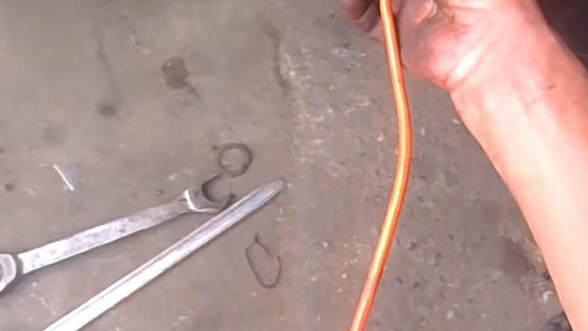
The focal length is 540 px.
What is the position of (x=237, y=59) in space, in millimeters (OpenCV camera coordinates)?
(-65, -120, 608)

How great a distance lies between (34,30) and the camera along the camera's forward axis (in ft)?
1.91

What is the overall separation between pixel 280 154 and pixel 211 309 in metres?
0.17

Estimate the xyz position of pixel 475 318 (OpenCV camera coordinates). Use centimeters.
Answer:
(16.8, 14.1, 50.3)

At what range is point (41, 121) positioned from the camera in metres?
0.56

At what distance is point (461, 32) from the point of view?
279 mm

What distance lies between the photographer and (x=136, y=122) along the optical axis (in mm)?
566

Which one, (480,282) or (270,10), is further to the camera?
(270,10)

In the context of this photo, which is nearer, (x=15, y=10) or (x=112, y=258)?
(x=112, y=258)

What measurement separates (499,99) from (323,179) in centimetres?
27.8

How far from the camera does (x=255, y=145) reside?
0.57 m

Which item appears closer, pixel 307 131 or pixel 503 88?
pixel 503 88

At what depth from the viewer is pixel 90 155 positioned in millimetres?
551

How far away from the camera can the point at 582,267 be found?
25.8cm

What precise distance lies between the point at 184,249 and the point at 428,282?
0.783ft

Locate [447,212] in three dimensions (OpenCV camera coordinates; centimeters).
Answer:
(15.3, 4.7, 53.9)

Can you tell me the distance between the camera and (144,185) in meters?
0.55

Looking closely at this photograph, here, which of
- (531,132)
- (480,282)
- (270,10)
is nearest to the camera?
(531,132)

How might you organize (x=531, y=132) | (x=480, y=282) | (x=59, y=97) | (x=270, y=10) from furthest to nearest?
(x=270, y=10) → (x=59, y=97) → (x=480, y=282) → (x=531, y=132)

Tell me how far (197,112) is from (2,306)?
0.27 meters

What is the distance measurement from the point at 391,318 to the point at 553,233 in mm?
272

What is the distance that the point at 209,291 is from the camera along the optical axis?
20.60 inches

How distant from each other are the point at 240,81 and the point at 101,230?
215mm
